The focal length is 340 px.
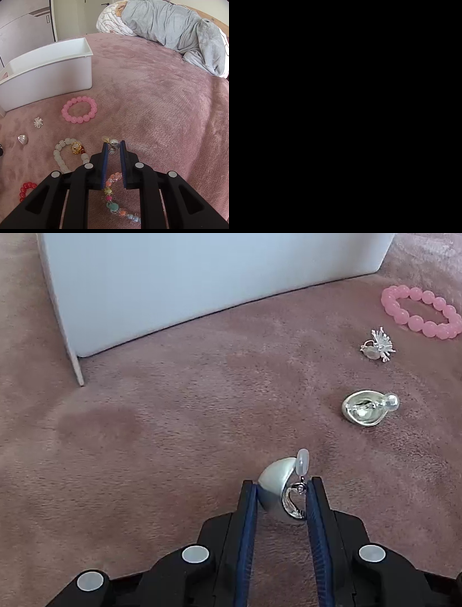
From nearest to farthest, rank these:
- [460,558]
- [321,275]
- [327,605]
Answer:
1. [327,605]
2. [460,558]
3. [321,275]

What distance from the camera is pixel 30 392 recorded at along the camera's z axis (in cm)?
16.2

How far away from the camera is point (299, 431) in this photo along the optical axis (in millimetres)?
155

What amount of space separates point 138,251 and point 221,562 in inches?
5.49

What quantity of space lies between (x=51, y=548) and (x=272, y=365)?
14.0 centimetres

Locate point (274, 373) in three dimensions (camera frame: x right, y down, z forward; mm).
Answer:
(23, -24, 177)

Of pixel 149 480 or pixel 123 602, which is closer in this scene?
pixel 123 602

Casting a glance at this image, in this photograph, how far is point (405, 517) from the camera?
0.430ft

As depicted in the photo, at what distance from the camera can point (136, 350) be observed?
18.6cm

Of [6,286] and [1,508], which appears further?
[6,286]

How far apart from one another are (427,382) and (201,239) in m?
0.155

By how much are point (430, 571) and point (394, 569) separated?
0.074 m

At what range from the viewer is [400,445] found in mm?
154

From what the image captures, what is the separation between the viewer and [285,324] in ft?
0.663

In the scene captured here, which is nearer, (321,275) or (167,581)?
(167,581)

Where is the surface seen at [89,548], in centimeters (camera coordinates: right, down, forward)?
(-5.6, 5.0, 11.9)

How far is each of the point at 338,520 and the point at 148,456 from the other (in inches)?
3.36

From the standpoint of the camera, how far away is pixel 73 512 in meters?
0.127

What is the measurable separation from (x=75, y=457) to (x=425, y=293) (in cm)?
29.0

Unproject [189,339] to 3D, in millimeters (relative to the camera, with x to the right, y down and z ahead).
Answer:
(-24, -46, 191)

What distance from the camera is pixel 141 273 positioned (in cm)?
15.9

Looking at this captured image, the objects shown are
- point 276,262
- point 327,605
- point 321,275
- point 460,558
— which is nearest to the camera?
point 327,605

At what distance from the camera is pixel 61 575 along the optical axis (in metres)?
0.111
